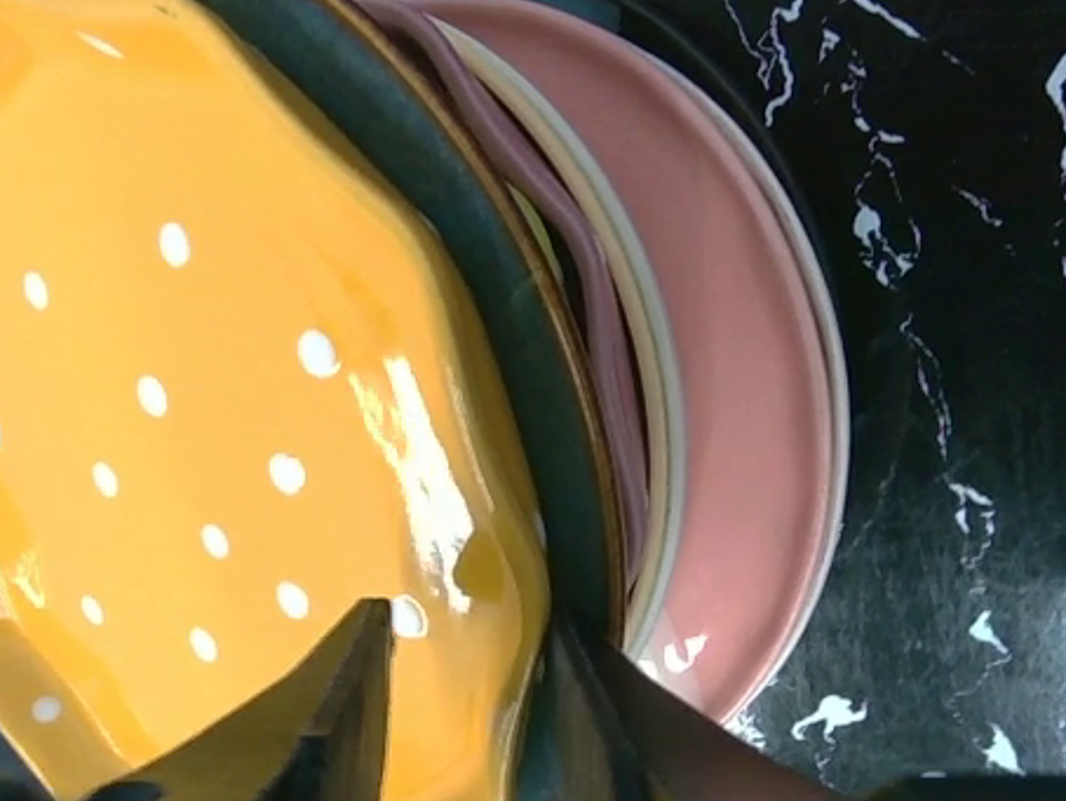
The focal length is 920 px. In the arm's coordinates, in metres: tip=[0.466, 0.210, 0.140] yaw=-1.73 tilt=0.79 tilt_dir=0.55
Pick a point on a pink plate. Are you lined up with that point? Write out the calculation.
Pink plate: at (761, 449)
Where the gripper would land if it went straight down: (465, 616)
Error right in the picture: about 0.024 m
Error up in the picture: about 0.014 m
Picture right, in the arm's axes = (cos(yaw), sin(yaw)) = (cos(-1.73), sin(-1.73)) = (-0.159, -0.987)
Picture up, in the arm's axes = (-sin(yaw), cos(yaw)) = (0.987, -0.159)
Move = error right * picture right + error up * picture up = 0.024 * (-0.159, -0.987) + 0.014 * (0.987, -0.159) = (0.010, -0.026) m
New position = tip + move = (0.466, 0.210) + (0.010, -0.026) = (0.476, 0.184) m
Length of the move = sqrt(0.010^2 + (-0.026)^2) = 0.028 m
Lined up (within 0.02 m)? 0.028 >= 0.02, so no
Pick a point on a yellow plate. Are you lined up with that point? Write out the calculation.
Yellow plate: at (172, 379)
Where the gripper would land if it went straight down: (465, 616)
Error right in the picture: about -0.069 m
Error up in the picture: about 0.032 m
Picture right, in the arm's axes = (cos(yaw), sin(yaw)) = (cos(-1.73), sin(-1.73)) = (-0.159, -0.987)
Picture up, in the arm's axes = (-sin(yaw), cos(yaw)) = (0.987, -0.159)
Move = error right * picture right + error up * picture up = -0.069 * (-0.159, -0.987) + 0.032 * (0.987, -0.159) = (0.043, 0.063) m
New position = tip + move = (0.466, 0.210) + (0.043, 0.063) = (0.509, 0.273) m
Length of the move = sqrt(0.043^2 + 0.063^2) = 0.076 m
Lined up (within 0.02 m)? 0.076 >= 0.02, so no
